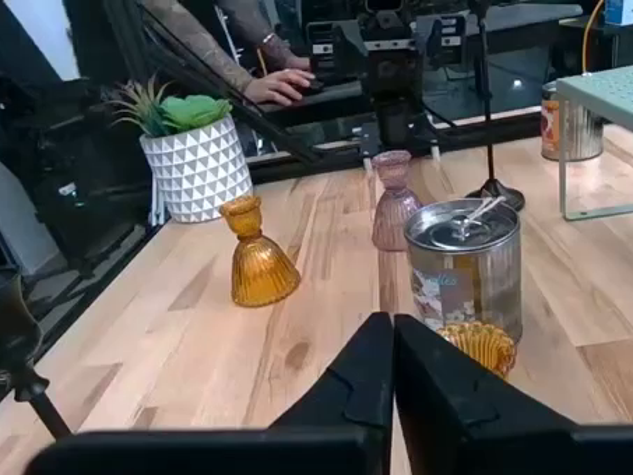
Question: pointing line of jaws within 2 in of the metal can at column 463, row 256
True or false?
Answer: False

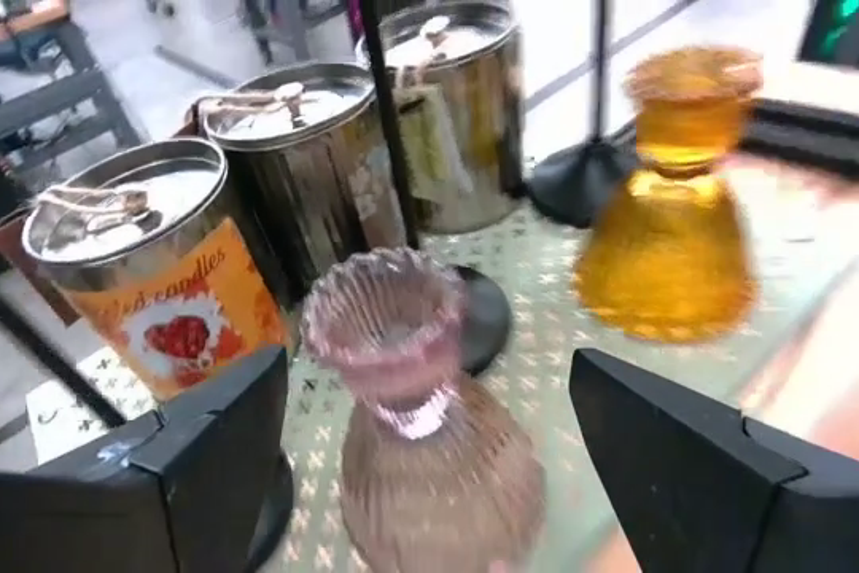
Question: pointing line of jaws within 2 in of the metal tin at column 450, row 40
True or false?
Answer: False

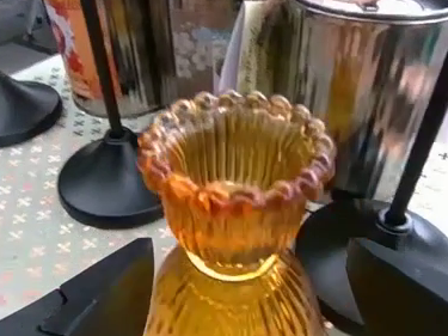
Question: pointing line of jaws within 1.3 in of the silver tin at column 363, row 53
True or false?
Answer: False

